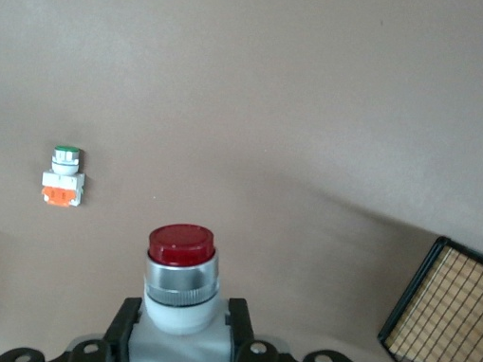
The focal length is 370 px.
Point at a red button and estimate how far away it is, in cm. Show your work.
Pixel: (176, 244)
Endpoints: (150, 245), (213, 245)
Size in the image = 213 - 150 = 63 px
Actual size ≈ 2.2 cm
Distance from the camera = focal length · actual size / size in the image = 370 · 2.2 / 63 = 12.9 cm
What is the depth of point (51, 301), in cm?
45.8
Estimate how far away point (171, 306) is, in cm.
12.6
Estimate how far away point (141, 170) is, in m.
0.421
